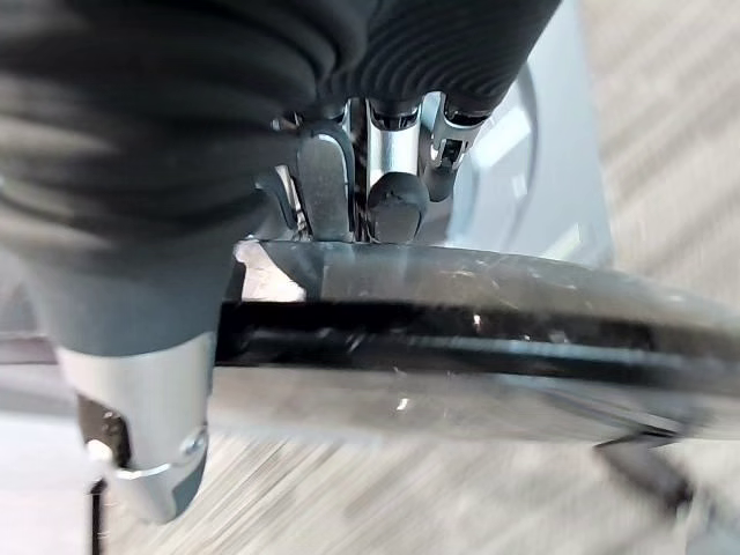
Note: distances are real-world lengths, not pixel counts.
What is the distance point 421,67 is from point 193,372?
72 mm

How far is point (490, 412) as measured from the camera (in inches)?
5.46

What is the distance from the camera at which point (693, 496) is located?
0.435 m

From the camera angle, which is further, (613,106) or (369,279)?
(613,106)

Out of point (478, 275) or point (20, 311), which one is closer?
point (478, 275)

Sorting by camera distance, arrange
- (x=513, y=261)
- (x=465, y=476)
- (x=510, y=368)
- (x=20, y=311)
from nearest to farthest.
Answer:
(x=510, y=368)
(x=513, y=261)
(x=20, y=311)
(x=465, y=476)

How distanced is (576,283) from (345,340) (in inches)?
2.22

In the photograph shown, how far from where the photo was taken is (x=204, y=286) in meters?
0.065

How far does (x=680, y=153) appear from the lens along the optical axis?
1.890 feet

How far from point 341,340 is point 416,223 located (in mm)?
49

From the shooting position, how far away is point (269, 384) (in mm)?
108

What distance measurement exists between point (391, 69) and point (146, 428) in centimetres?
7.8

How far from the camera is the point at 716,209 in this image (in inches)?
20.62

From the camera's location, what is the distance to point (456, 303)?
0.099 m

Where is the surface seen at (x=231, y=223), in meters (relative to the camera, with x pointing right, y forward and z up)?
(-0.020, 0.063, 0.012)

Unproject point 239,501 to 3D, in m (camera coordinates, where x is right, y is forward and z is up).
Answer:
(-0.269, 0.890, -0.507)

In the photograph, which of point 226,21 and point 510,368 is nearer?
point 226,21

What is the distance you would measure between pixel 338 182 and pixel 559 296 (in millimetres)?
73

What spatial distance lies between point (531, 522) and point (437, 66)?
64.8cm

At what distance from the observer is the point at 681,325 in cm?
7.8

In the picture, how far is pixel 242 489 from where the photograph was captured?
0.899 meters

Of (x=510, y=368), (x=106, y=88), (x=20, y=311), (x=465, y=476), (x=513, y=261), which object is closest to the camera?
(x=106, y=88)

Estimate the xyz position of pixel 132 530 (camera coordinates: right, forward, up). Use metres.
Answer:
(-0.653, 1.094, -0.712)
